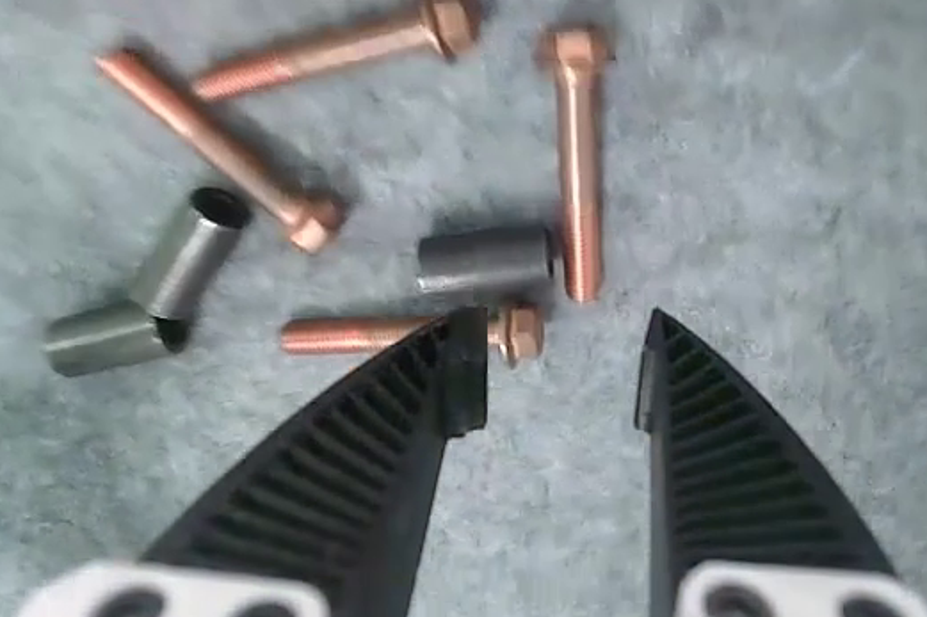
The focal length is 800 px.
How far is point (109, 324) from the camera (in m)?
0.218
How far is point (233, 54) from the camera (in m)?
0.208
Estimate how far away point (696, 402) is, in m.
0.108
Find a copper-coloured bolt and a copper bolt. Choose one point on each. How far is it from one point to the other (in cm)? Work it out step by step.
Copper-coloured bolt: at (575, 52), depth ≈ 18.9 cm
Copper bolt: at (310, 219), depth ≈ 20.4 cm
Offset across the image ≈ 7.8 cm
Depth offset = 20.4 − 18.9 = 1.5 cm
Total distance = √(offset across the image² + depth offset²) = √(7.8² + 1.5²) = 7.9 cm
